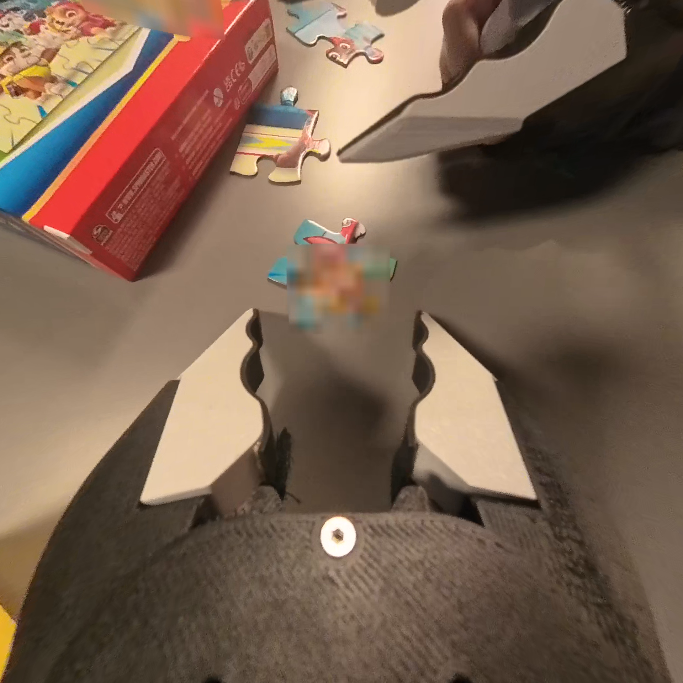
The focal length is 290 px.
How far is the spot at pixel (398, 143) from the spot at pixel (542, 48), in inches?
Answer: 2.1
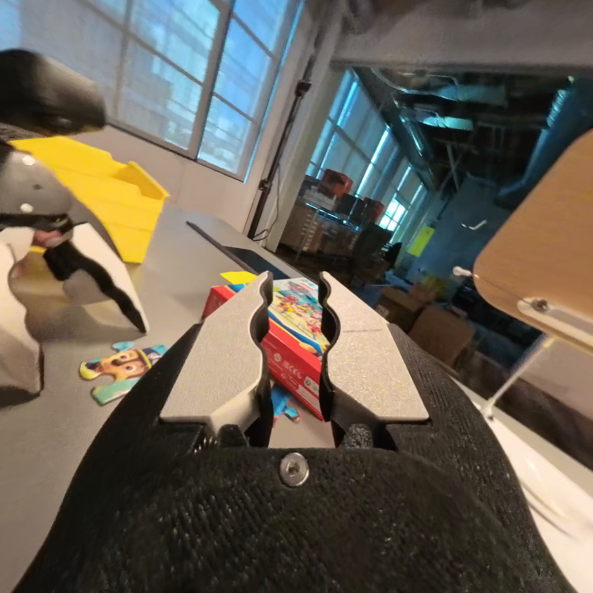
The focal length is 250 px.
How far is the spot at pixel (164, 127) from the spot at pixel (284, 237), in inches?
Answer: 78.5
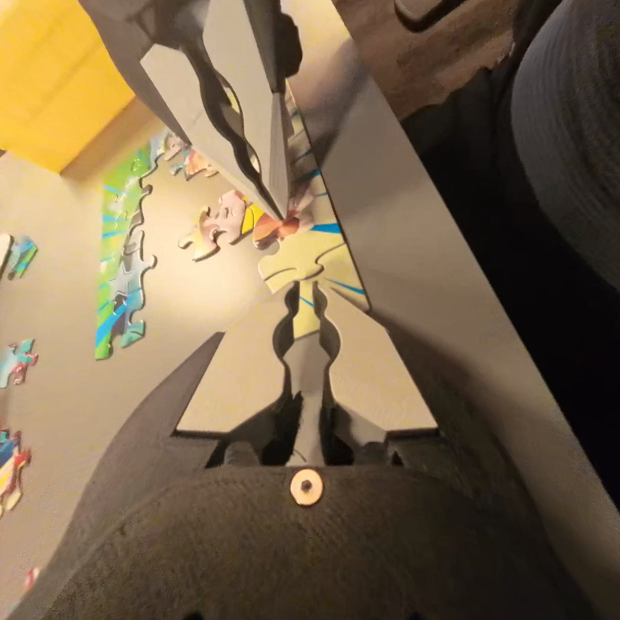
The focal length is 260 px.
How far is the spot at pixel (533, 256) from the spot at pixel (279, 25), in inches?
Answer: 7.9
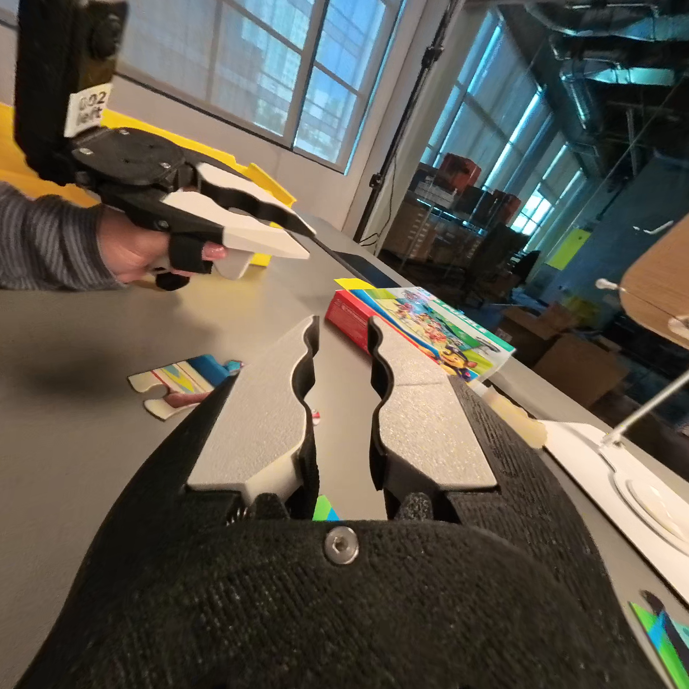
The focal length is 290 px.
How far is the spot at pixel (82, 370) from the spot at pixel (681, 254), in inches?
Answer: 20.3
